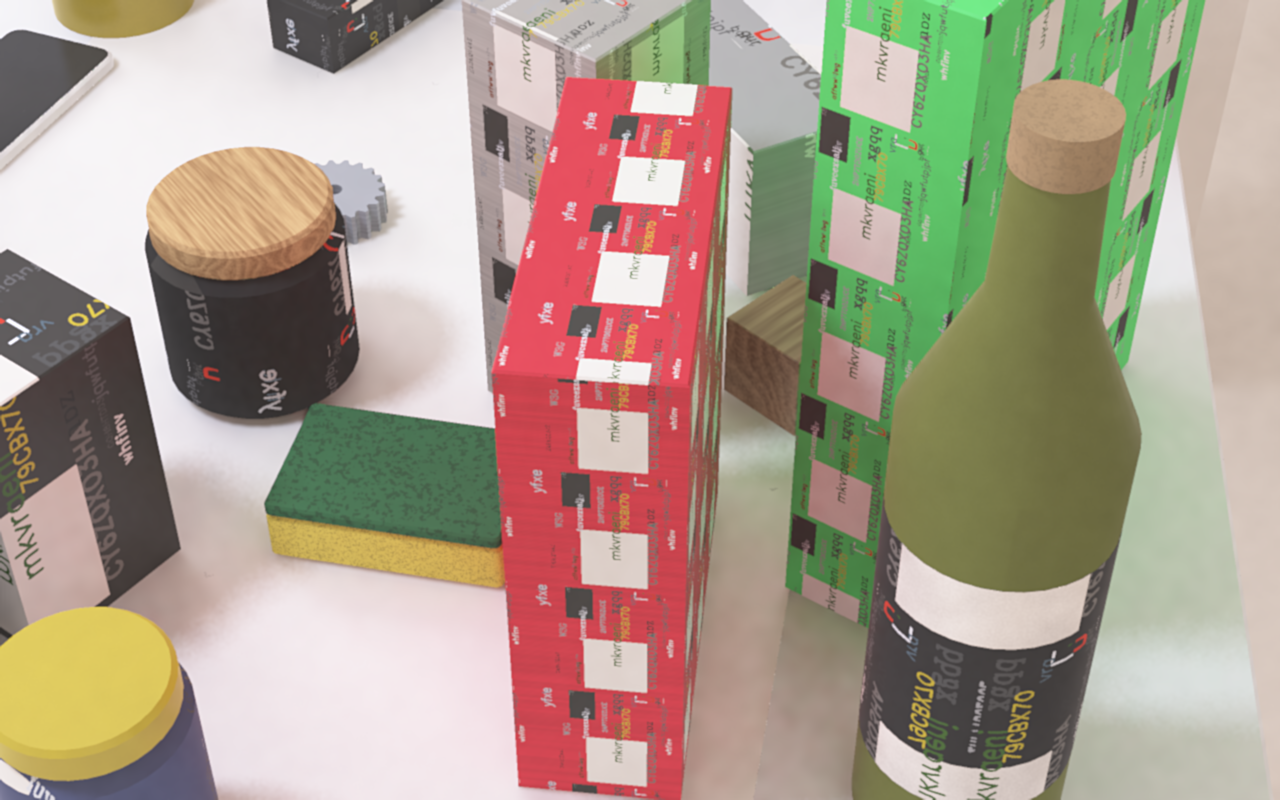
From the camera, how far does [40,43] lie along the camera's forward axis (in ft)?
3.66

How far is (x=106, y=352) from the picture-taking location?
75.5 cm

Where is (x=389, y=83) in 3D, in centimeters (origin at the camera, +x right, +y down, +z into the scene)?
(-13.6, -17.2, 110.1)

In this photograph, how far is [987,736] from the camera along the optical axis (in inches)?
26.37

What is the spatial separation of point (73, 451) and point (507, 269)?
0.20 m

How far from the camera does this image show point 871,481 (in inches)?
29.87

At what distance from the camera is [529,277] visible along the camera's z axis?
648mm

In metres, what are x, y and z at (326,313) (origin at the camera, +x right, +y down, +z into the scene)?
(-0.135, -0.037, 0.877)

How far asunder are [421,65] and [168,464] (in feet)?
1.07

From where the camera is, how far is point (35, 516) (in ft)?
2.50

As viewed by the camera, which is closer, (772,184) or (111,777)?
(111,777)

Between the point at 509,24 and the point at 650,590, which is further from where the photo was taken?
the point at 509,24

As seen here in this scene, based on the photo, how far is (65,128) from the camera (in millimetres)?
1069

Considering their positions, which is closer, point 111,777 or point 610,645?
point 111,777

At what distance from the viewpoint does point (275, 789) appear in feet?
2.47

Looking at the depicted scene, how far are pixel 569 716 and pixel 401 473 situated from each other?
0.516 ft

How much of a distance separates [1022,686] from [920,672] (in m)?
0.03

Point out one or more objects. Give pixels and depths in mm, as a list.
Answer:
- box (614, 434): 626 mm
- bottle (1005, 491): 598 mm
